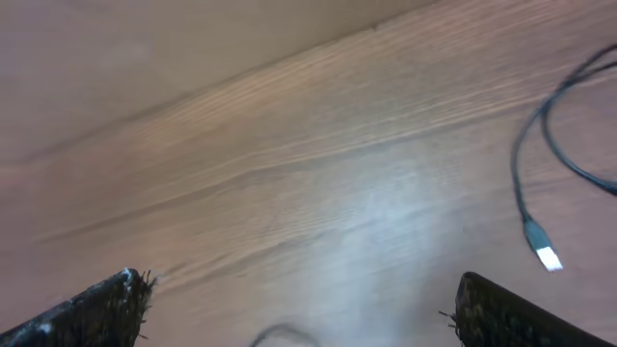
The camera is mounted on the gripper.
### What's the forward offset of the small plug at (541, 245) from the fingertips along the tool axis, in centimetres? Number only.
17.8

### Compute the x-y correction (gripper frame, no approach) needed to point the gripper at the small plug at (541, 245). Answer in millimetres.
right by 231, down by 122

